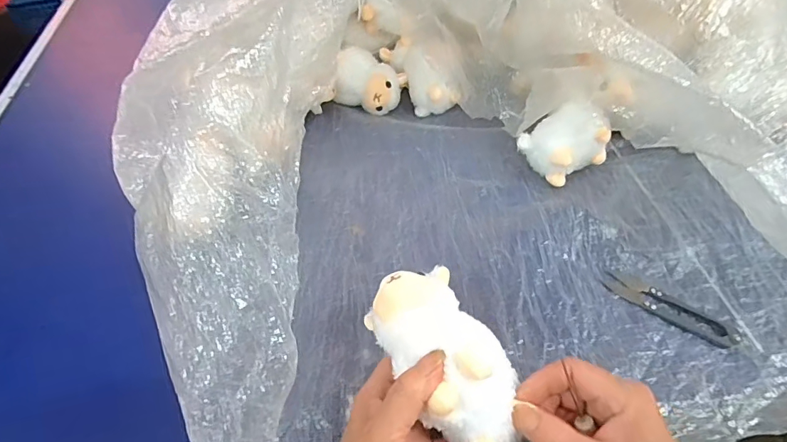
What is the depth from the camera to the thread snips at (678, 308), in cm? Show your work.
Edge pixels: (604, 273), (740, 342)
True size across the view: about 12.6 cm
Apparent size = sqrt((740 - 604)^2 + (342 - 273)^2) = 153 px
Focal length: about 450 px
Depth = focal length * true size / apparent size = 450 * 12.6 / 153 = 37.1 cm
